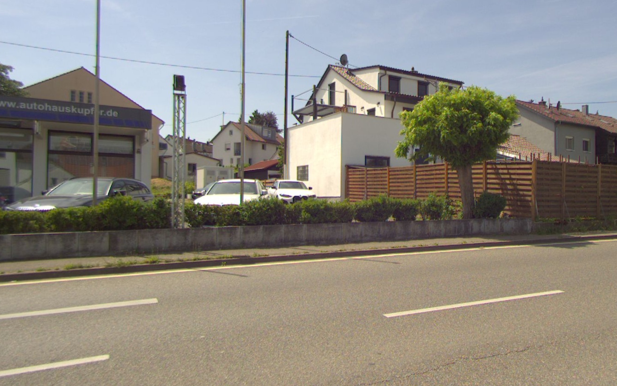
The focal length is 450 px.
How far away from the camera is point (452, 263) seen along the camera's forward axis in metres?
8.18

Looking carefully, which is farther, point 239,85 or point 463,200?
point 463,200

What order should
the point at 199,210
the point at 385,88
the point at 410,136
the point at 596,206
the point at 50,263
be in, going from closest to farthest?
the point at 50,263
the point at 199,210
the point at 410,136
the point at 596,206
the point at 385,88

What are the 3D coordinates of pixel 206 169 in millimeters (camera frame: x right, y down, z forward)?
(-11492, -2606, 53069)

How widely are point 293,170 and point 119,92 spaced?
31651 mm

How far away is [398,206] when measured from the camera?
11838 mm

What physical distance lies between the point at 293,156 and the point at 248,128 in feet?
178

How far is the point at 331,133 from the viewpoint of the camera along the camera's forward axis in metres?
24.1

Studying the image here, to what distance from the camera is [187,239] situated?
9646 mm

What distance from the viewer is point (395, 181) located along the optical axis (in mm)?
19526

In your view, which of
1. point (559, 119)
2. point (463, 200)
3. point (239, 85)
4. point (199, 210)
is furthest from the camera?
point (559, 119)

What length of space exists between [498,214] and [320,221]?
19.6 ft

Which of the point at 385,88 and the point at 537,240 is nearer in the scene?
the point at 537,240

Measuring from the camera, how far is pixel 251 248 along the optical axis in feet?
31.0

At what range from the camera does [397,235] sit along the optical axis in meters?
11.6

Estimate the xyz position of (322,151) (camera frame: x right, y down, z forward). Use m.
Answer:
(0.82, -2.23, 25.06)

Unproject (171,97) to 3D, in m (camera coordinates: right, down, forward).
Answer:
(-2.78, -1.88, 9.58)

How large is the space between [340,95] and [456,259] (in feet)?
81.3

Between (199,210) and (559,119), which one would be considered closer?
(199,210)

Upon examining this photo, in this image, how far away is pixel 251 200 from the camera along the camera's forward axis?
1049cm

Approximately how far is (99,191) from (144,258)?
4.25m

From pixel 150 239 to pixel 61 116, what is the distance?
1076cm

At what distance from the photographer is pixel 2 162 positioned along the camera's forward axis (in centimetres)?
2569
